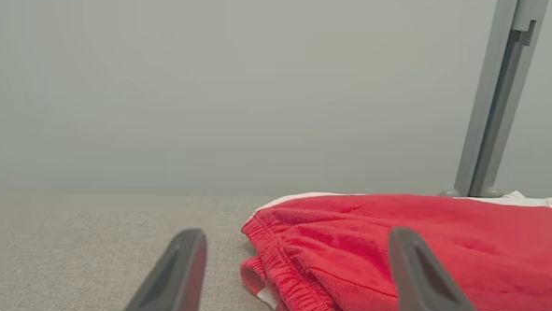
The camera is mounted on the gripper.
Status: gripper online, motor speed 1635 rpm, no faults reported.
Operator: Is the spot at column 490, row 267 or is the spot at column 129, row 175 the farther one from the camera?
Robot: The spot at column 129, row 175.
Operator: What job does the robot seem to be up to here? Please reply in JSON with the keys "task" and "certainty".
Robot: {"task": "handling or folding a piece of cloth", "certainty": "moderate"}
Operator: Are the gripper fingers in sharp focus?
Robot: No, they're blurry.
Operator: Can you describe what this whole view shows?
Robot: A bright red piece of fabric with a gathered edge and some white showing lies on a grey, textured surface. Behind it is a plain pale grey backdrop, with a grey metal post on the right. Two blurry dark gripper fingers poke in at the bottom.
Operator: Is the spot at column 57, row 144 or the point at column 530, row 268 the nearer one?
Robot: The point at column 530, row 268.
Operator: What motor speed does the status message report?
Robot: The reported motor speed is 1635 rpm.
